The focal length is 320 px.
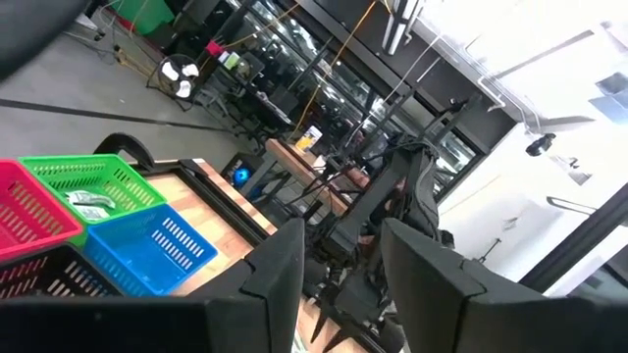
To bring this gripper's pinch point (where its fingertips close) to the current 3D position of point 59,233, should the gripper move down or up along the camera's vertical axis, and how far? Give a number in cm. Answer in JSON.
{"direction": "down", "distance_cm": 3.8}

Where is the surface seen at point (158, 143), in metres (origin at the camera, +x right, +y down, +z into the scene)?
(-1.381, -0.316, 2.774)

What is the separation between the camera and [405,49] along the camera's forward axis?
12.486 feet

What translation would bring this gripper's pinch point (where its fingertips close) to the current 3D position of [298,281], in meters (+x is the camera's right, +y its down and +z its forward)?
(-0.015, 0.010, -0.020)

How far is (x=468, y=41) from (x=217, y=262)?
3934 millimetres

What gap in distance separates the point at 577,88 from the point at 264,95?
325.6 centimetres

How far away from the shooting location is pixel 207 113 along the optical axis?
4.564 m

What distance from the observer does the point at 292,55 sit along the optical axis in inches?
158.88

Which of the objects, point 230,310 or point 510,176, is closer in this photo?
point 230,310

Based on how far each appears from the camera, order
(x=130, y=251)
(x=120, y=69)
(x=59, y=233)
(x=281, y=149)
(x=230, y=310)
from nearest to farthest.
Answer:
(x=230, y=310), (x=59, y=233), (x=130, y=251), (x=281, y=149), (x=120, y=69)

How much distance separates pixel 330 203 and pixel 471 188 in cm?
262.3

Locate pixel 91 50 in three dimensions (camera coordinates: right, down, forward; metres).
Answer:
(-2.418, -1.395, 3.391)

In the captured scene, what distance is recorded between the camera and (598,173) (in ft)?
10.739

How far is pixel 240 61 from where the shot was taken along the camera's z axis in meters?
3.855

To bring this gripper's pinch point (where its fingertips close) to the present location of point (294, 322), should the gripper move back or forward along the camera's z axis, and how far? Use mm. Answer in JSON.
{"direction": "back", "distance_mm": 21}

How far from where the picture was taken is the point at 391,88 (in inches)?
151.78

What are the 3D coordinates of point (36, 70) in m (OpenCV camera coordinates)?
(-2.038, -0.801, 2.297)

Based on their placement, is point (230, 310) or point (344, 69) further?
point (344, 69)

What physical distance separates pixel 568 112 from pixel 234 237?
4123mm

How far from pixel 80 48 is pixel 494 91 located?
4.519 metres

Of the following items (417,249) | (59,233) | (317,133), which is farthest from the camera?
(317,133)

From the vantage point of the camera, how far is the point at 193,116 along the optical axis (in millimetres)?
4041

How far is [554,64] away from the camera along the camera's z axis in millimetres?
2974

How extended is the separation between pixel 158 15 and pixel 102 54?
1.280m

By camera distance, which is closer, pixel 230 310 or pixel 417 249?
pixel 230 310

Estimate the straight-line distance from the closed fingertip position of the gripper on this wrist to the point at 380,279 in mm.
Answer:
392

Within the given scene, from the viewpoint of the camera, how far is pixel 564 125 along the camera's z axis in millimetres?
3444
